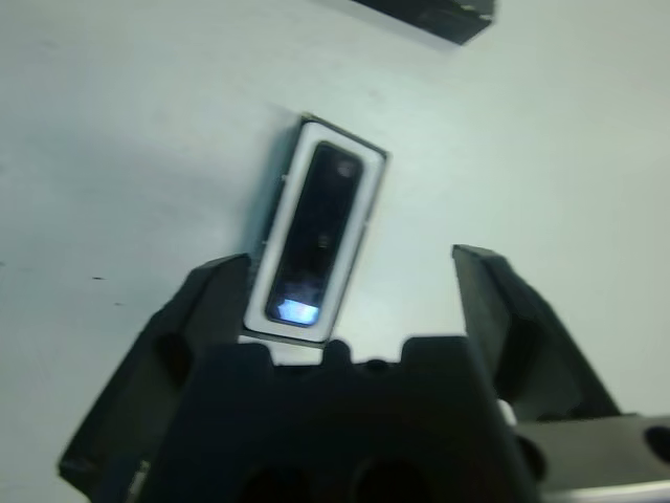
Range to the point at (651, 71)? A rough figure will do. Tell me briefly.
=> 0.26 m or so.
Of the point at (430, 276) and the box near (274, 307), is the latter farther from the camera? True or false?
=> False
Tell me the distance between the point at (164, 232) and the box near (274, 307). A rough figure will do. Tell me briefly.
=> Roughly 0.06 m.
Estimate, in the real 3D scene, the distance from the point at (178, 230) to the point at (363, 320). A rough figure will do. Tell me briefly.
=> That's roughly 0.11 m.
